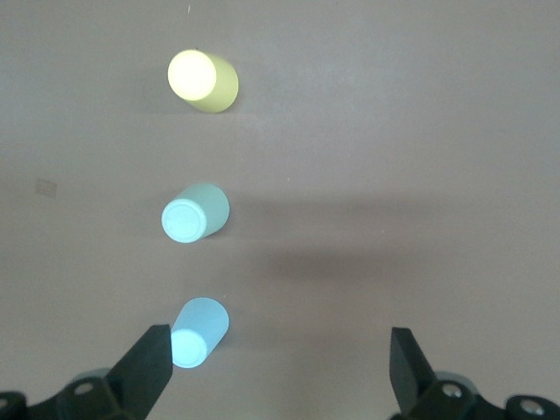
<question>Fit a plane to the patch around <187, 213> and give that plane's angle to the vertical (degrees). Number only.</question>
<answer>87</answer>
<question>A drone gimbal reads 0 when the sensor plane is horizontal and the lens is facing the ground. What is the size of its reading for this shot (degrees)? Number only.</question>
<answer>13</answer>
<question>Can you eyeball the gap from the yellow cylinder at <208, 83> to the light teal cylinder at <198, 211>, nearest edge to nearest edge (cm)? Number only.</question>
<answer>10</answer>
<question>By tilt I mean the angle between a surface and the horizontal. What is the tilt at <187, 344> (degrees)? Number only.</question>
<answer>8</answer>
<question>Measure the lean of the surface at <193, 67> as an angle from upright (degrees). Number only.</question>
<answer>86</answer>
